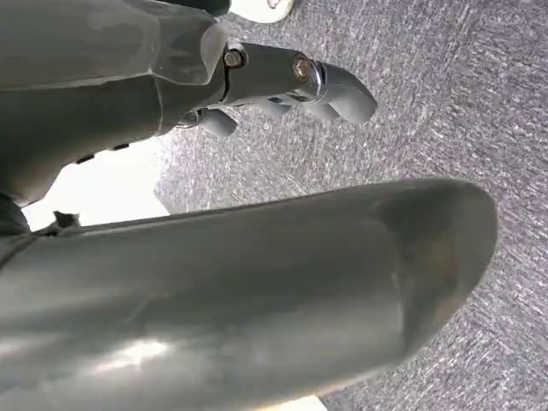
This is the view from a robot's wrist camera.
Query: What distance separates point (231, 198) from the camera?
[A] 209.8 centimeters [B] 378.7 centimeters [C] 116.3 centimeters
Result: [C]
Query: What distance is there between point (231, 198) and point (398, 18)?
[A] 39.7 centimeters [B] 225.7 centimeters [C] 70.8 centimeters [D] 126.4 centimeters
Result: [C]
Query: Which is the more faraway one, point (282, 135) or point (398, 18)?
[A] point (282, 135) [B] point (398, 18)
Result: [A]
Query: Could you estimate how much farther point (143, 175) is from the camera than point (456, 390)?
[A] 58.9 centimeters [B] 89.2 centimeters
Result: [B]
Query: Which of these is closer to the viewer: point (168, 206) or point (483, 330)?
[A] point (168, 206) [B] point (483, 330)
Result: [B]
